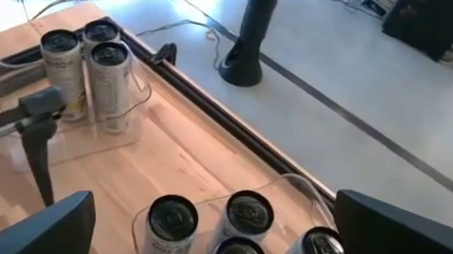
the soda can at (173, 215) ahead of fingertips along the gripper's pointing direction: 0.22 metres.
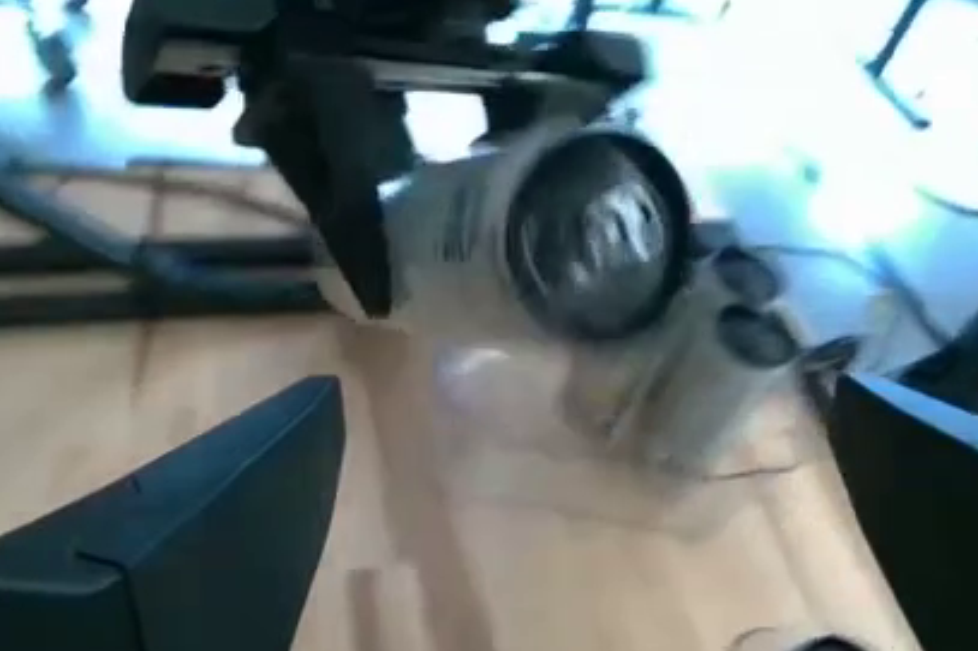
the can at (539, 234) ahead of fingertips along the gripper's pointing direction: 0.08 metres.
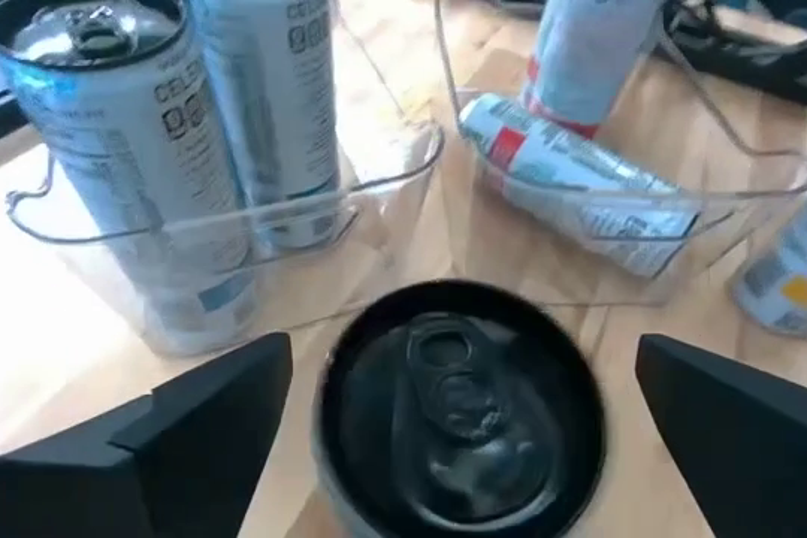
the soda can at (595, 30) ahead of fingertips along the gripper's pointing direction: 0.23 metres.
